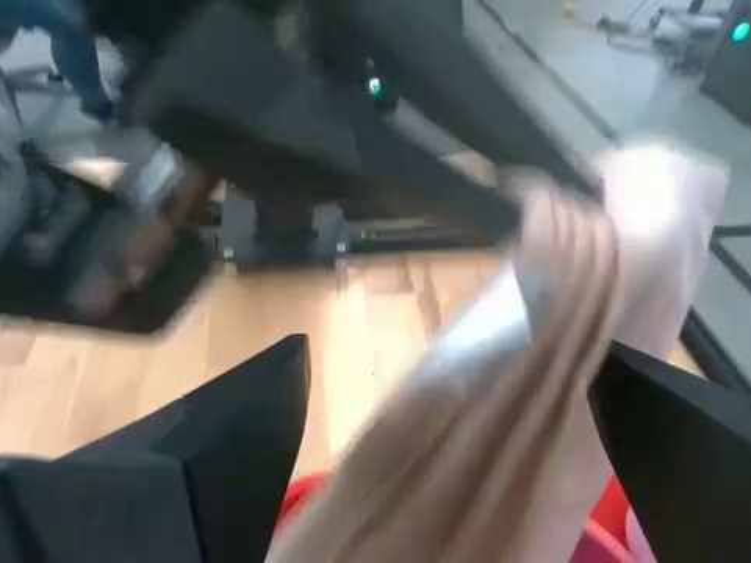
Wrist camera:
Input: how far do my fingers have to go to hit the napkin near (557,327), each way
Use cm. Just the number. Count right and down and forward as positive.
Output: 2.0, -1.4, -0.9
